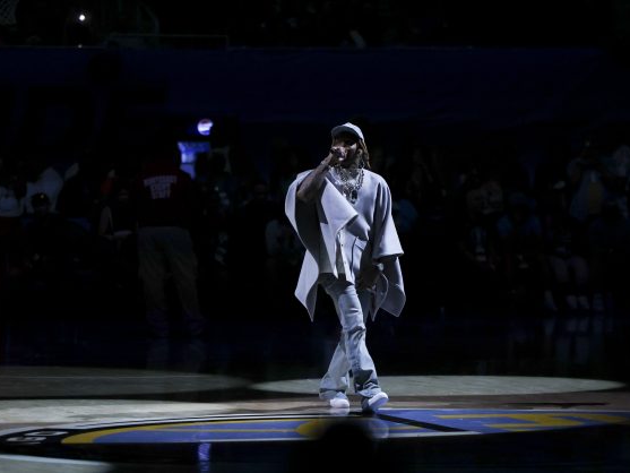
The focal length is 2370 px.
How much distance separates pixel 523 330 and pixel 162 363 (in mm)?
7195

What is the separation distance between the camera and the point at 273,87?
33.6 m

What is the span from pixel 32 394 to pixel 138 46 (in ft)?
60.5

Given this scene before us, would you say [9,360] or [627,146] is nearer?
[9,360]

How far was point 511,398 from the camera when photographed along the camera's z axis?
53.4 feet

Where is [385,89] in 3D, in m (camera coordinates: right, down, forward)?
(1.00, -2.08, 33.63)

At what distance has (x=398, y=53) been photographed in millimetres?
33994

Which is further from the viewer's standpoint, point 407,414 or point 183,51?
point 183,51

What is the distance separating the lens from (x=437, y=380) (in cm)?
1855

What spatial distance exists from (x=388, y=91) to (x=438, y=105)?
0.74 metres

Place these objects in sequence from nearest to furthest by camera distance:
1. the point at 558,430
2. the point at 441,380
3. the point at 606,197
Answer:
the point at 558,430
the point at 441,380
the point at 606,197

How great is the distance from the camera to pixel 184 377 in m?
19.1

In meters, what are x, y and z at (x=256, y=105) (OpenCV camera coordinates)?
(-0.83, -1.85, 33.49)

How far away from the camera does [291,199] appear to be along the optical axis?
15.0 meters

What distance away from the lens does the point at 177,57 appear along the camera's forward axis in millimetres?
33445

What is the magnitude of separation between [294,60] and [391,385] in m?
16.4

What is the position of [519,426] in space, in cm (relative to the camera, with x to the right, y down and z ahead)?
(115, 106, 1328)

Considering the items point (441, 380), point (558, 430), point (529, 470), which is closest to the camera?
point (529, 470)

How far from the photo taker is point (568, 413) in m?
14.4

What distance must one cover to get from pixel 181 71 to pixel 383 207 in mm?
18535

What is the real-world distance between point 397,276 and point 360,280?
0.33 meters

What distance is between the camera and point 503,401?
52.4 ft

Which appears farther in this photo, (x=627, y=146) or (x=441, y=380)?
(x=627, y=146)
